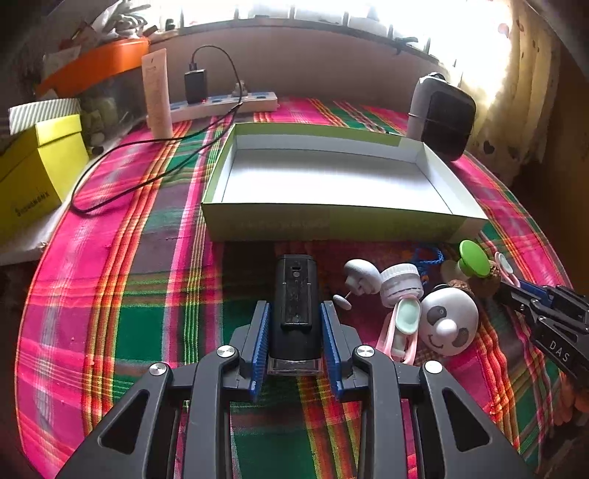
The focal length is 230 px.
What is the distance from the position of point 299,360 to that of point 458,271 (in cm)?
13.5

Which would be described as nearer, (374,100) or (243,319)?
(243,319)

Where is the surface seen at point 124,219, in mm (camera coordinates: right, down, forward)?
(-158, -29, 167)

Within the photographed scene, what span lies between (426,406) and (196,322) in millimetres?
121

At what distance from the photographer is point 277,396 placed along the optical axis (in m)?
0.098

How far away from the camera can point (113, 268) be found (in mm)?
135

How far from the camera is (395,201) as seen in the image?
20.5 centimetres

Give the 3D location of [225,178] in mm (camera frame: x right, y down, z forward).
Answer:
(-63, -65, 191)

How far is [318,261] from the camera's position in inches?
6.01

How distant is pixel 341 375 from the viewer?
2.73 inches

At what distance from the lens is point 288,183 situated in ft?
0.673

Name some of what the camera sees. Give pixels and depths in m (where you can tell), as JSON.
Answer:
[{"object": "yellow box", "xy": [33, 177]}, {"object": "trailing cable", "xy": [147, 177]}, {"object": "panda ball", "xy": [448, 321], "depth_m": 0.105}, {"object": "shallow green-and-white box", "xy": [342, 225], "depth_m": 0.150}, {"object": "black charger", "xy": [196, 86], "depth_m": 0.309}, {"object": "green mushroom toy", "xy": [472, 258], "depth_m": 0.127}]

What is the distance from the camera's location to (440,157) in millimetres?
292

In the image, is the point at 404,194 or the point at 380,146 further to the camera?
the point at 380,146

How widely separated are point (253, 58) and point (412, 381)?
63.0 cm

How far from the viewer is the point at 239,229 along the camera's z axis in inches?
5.84

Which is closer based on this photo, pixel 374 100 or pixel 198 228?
pixel 198 228

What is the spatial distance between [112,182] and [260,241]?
21.7cm
